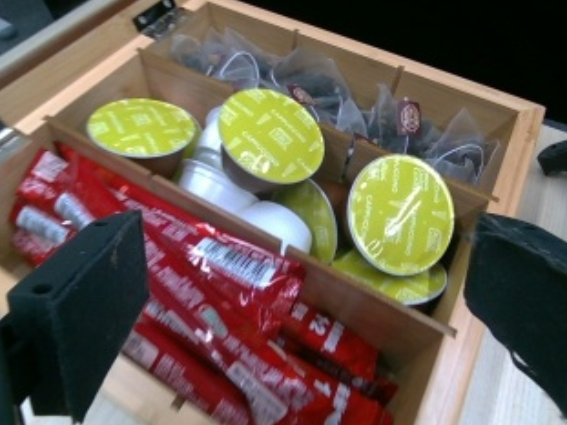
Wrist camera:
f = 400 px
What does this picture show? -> An open wooden box with compartments holds red packets, green-lidded capsules and sheer tea bags, with dark gripper fingers at the edges of the view.
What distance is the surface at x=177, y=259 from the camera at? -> about 154 mm
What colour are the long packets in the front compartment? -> Red with white printing
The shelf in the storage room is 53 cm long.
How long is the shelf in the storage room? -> The shelf in the storage room is 53 cm long.
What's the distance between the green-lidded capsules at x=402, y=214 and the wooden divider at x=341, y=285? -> about 44 mm
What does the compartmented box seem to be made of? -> It seems to be made of wood.
